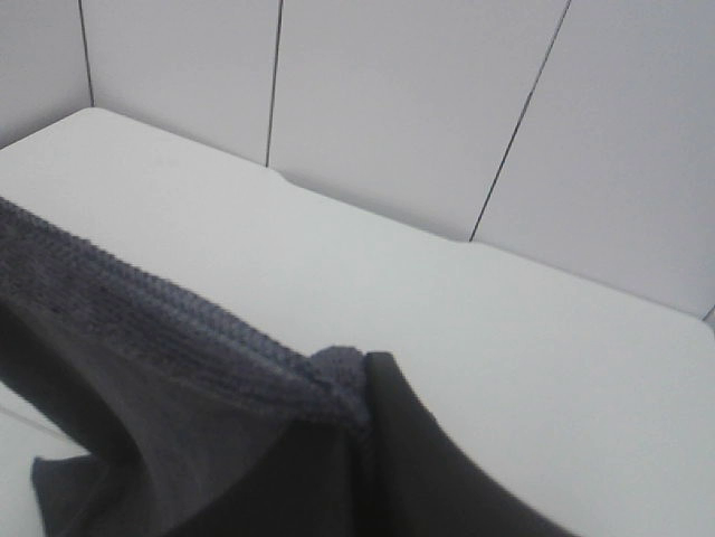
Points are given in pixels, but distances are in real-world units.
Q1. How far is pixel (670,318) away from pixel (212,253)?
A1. Measured in 3D, the distance from pixel (670,318) to pixel (212,253) is 60.7 cm.

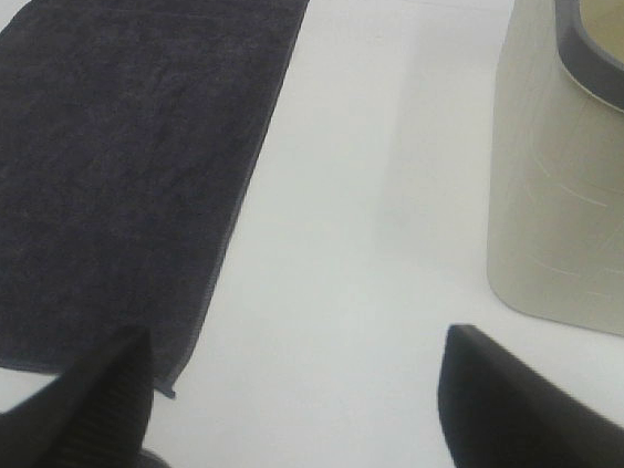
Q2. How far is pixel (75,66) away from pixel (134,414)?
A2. Measured in 3D, the distance from pixel (75,66) to pixel (134,414) is 54.0 cm.

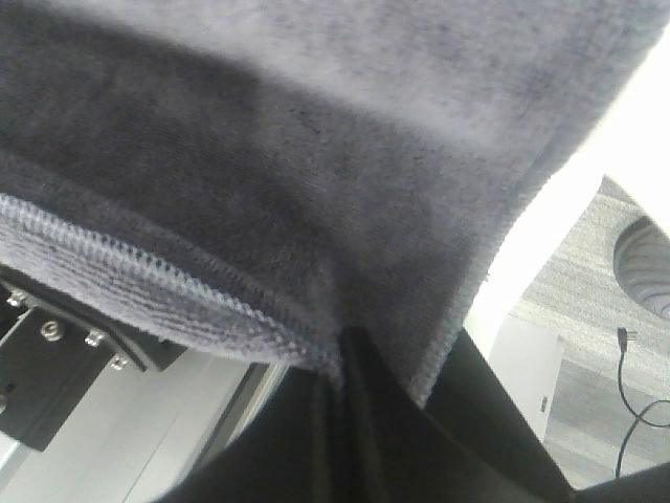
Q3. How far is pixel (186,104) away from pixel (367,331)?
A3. Measured in 3D, the distance from pixel (186,104) to pixel (367,331) is 7.6 cm.

